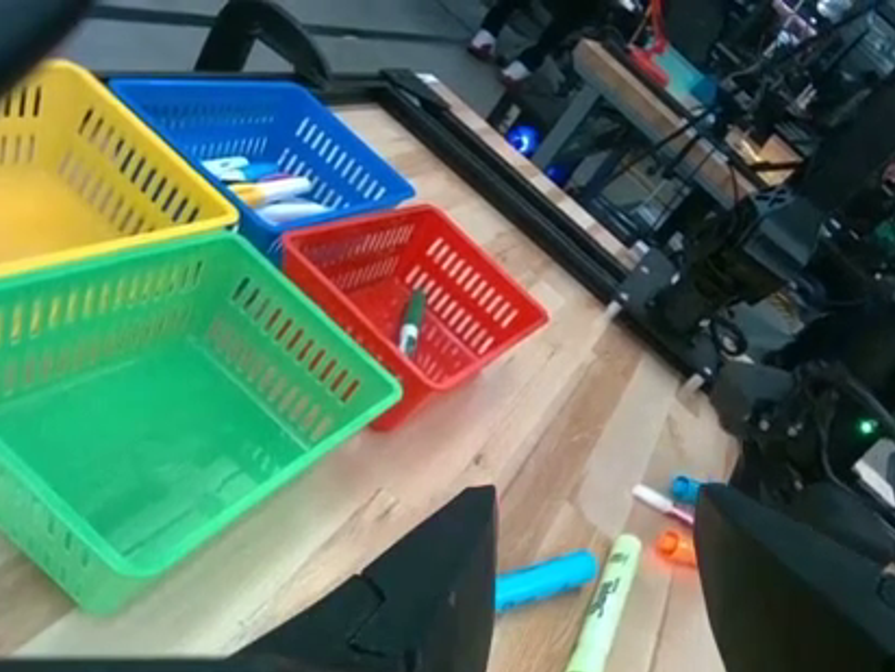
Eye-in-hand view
Prompt: How far forward of the tool tip is the red basket located at x=368, y=259, along the tool axis?
Response: about 34.6 centimetres

Prompt: My fingers vs the blue basket located at x=261, y=120: how far apart, left to right?
Response: 19.3 centimetres left

Prompt: Where does the red basket located at x=368, y=259 sit, left or right, with respect to the gripper?
Response: left

